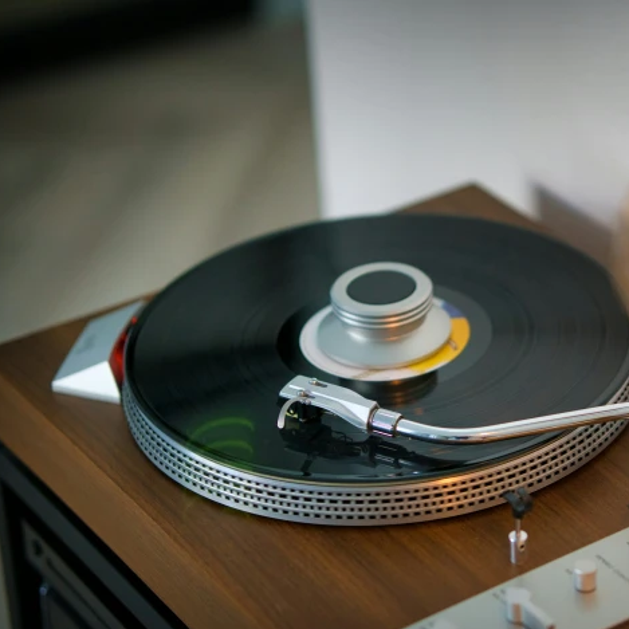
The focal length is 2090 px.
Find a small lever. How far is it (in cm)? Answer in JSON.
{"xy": [518, 514], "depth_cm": 117.0}
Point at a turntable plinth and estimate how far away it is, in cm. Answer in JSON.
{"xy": [401, 576], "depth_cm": 119.4}
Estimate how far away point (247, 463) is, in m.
1.230
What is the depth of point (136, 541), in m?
1.287
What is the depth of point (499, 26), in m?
1.671
